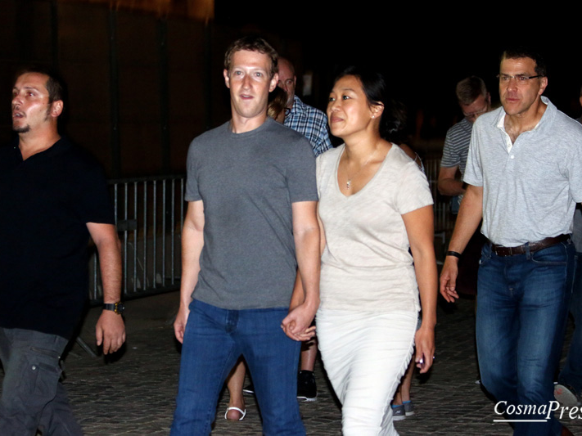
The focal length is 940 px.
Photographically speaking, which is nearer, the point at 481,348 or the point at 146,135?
the point at 481,348

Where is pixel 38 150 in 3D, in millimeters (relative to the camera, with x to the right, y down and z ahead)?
(-1207, -320, 4474)

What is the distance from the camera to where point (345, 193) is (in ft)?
14.1

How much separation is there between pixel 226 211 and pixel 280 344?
2.05ft

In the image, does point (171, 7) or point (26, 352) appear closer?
point (26, 352)

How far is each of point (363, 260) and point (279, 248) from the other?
1.28 ft

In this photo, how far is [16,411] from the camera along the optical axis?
13.9 feet

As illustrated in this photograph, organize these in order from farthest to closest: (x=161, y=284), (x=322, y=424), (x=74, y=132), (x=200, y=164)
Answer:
1. (x=74, y=132)
2. (x=161, y=284)
3. (x=322, y=424)
4. (x=200, y=164)

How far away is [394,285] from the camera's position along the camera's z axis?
164 inches

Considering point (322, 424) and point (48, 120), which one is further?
point (322, 424)

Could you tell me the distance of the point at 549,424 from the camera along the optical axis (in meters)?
4.59

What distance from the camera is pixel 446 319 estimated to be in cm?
972

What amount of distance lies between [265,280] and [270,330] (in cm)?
22

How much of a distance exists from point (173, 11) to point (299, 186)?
1103cm

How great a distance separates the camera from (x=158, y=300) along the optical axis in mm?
10348

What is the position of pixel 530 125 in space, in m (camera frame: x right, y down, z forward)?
(1.24, -0.48, 4.87)

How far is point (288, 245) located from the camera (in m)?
4.12

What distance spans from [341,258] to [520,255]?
1.09m

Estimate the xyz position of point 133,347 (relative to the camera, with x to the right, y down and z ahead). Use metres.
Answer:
(-1.40, 1.15, 8.34)

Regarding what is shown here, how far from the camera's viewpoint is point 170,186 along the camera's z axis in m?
10.7

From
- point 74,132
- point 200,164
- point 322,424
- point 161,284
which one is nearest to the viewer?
point 200,164

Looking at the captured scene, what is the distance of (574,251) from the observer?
485cm

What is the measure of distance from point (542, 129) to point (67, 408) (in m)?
2.78
